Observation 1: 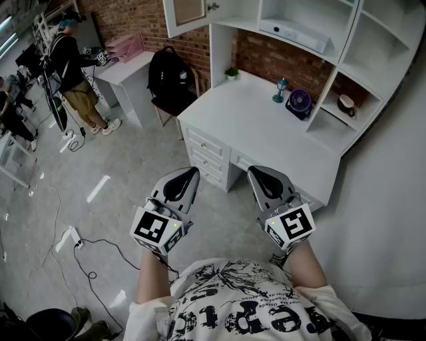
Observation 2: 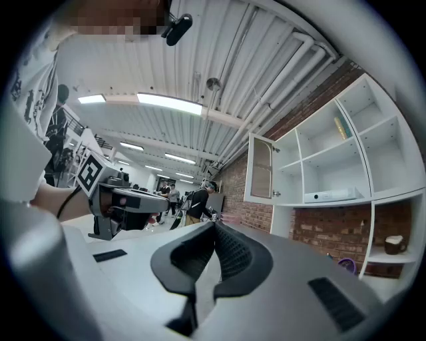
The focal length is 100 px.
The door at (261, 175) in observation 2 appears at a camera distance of 85cm.
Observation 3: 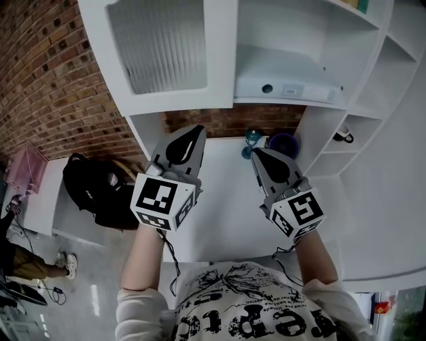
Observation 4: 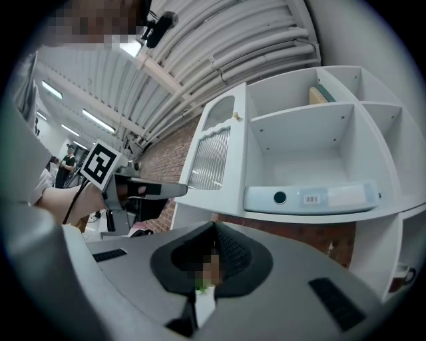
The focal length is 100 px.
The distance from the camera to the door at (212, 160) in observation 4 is 38cm.
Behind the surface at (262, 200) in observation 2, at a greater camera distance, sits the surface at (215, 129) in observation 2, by 178cm.
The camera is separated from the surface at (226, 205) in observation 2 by 292cm.
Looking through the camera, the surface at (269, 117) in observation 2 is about 139cm away.
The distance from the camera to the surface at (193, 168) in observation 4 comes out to 43cm.
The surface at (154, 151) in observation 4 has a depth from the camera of 230cm.
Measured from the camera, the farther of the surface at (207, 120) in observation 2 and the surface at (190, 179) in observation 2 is the surface at (190, 179) in observation 2.
